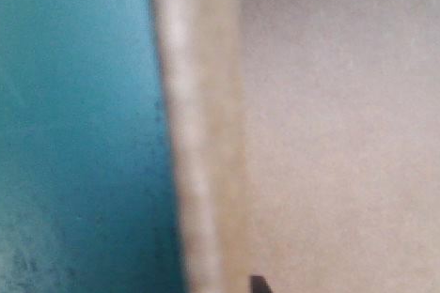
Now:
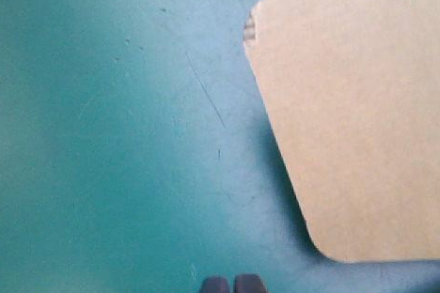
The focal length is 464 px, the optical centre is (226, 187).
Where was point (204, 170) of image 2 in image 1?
out of view
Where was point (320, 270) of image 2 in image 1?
out of view
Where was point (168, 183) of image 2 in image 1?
out of view
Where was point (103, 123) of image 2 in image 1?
out of view
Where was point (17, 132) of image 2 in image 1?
out of view
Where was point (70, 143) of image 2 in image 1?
out of view
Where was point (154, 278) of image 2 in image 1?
out of view
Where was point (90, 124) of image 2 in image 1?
out of view
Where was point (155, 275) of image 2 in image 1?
out of view
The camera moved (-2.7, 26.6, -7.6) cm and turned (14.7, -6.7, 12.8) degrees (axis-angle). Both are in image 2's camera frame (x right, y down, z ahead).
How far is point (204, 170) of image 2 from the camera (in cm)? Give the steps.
Match in image 1: out of view, so can't triangulate
Depth ≈ 27.4 cm
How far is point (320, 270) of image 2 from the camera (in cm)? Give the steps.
Match in image 1: out of view, so can't triangulate
Depth ≈ 25.9 cm
